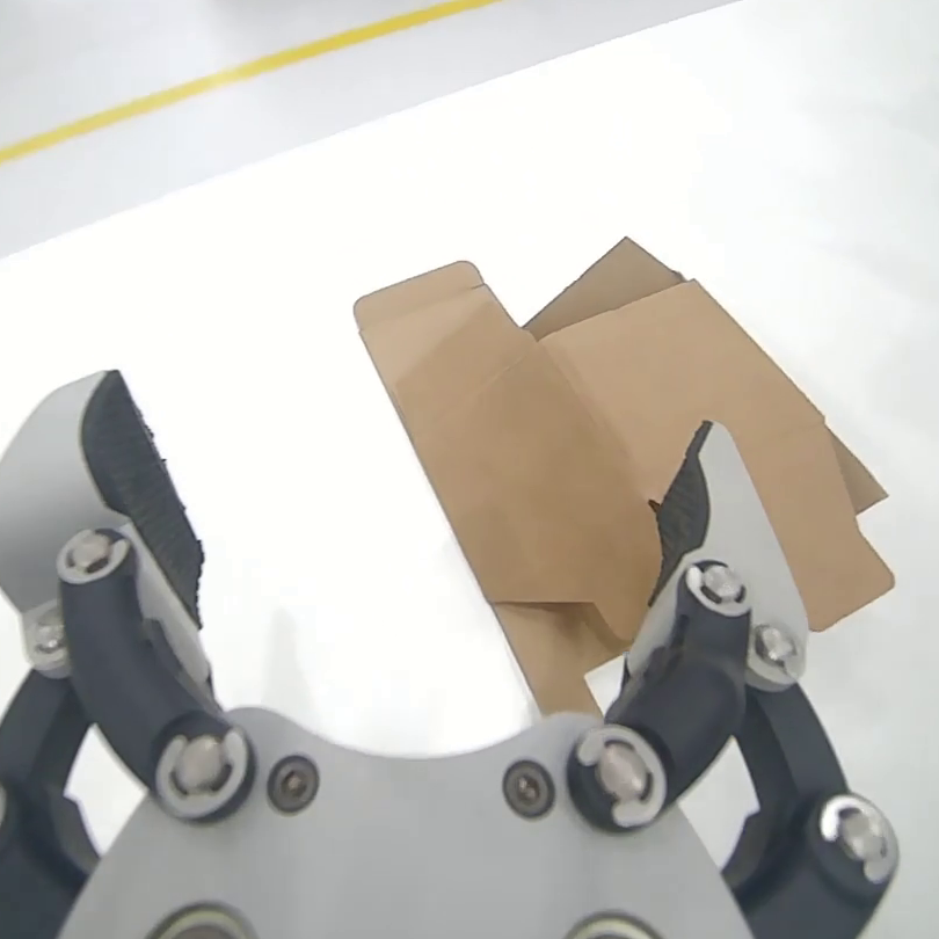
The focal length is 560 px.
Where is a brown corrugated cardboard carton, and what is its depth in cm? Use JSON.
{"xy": [548, 431], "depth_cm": 22.0}
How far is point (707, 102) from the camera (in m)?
0.40
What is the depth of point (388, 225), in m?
0.36
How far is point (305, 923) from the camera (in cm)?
4.8
